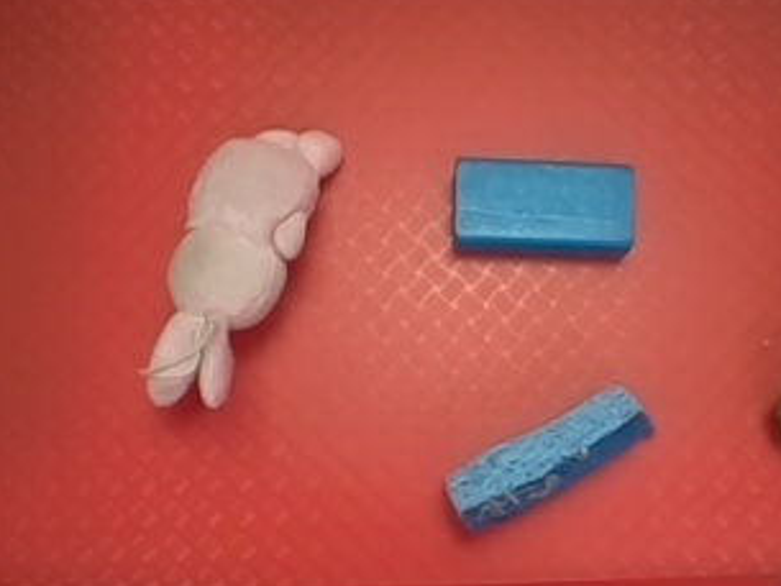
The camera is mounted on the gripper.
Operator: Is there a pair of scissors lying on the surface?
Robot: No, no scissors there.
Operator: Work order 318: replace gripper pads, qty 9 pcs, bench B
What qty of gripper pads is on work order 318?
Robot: 9 pcs
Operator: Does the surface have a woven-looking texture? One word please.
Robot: Yes
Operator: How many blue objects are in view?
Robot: There are two blue objects.
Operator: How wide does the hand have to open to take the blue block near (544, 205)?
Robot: 0.033 m
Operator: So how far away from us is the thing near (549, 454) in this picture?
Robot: 0.283 m
